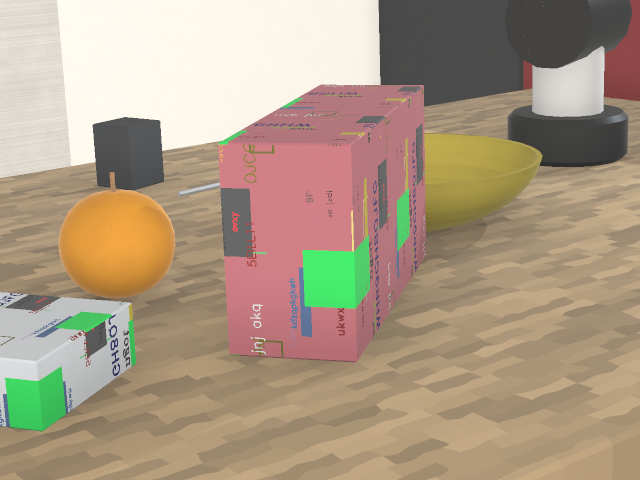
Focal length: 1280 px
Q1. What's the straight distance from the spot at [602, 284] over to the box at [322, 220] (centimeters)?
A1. Roughly 18.6cm

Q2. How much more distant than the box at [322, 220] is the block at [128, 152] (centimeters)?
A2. Roughly 36.3cm

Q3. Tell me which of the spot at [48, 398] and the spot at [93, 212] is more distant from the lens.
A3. The spot at [93, 212]

